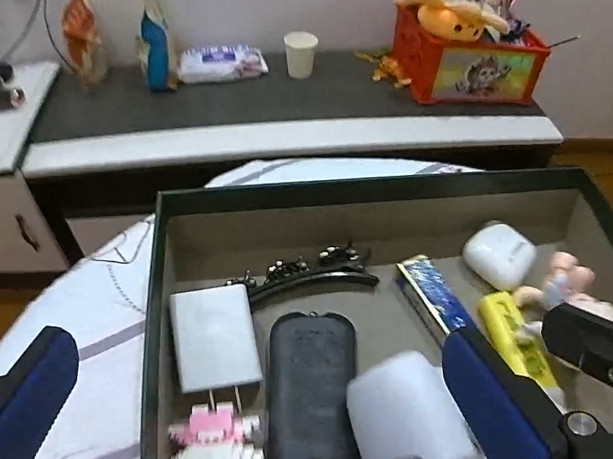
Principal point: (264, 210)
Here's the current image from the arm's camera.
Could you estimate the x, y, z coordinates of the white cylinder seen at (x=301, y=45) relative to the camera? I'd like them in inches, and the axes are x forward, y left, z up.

(36.2, -3.8, 13.4)

